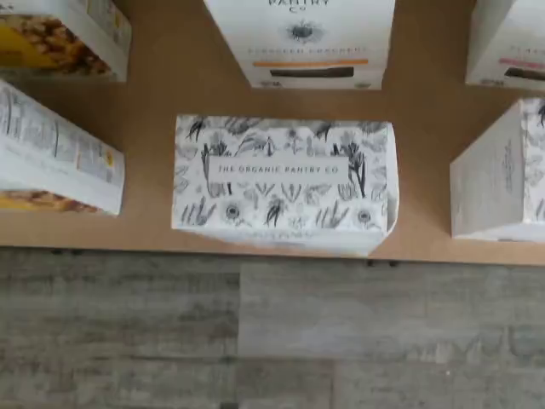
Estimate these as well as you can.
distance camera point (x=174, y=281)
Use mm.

around 540 mm

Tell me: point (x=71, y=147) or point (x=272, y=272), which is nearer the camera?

point (x=71, y=147)

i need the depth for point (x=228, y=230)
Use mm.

around 288 mm

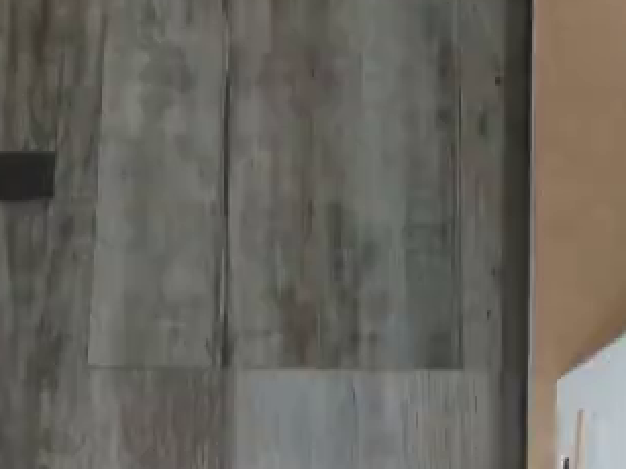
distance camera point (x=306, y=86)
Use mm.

around 464 mm

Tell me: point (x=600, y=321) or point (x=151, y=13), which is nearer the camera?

point (x=600, y=321)

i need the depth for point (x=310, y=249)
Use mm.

around 451 mm

